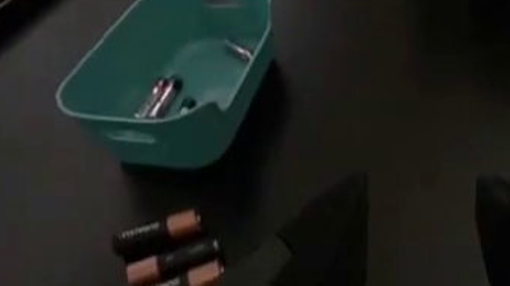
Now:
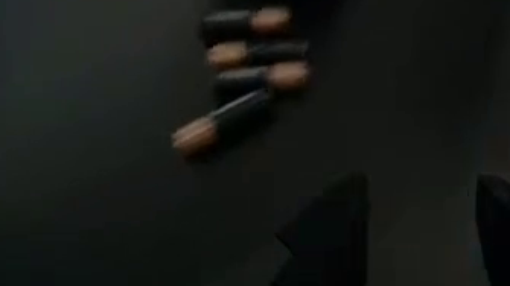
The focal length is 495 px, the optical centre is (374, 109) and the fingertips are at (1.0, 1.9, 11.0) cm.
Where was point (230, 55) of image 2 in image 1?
[145, 272]
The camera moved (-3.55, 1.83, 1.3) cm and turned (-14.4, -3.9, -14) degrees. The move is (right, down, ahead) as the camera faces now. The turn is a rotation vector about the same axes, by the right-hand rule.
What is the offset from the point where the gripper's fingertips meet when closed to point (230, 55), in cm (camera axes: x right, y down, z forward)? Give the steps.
Same point in image 1: (145, 272)
Lens distortion: small
With the camera's turn undone = (145, 272) rotated by (14.4, 3.9, 14) degrees = (176, 89)
Shift in x = 176 - 230 = -54 px
Pixels from centre = 176 - 374 = -198 px
Depth = (focal length × move right - pixels from centre × move ahead) / shift = (495 × (-3.55) - (-198) × 1.3) / (-54) = (-1757.25 - (-257.4)) / (-54) = -1499.85 / (-54) = 27.8 cm
Right of the camera = (x - centre x) × depth / focal length = (230 - 374) × 27.8 / 495 = -8.1 cm
Down from the camera = (y - centre y) × depth / focal length = (55 - 109) × 27.8 / 495 = -3.0 cm
Offset = (right, down, depth) - fingertips = (-8.1, -3.0, 27.8) - (1.0, 1.9, 11.0) = (-9.1, -4.9, 16.8) cm
If I closed now, would that point be between the fingertips? no
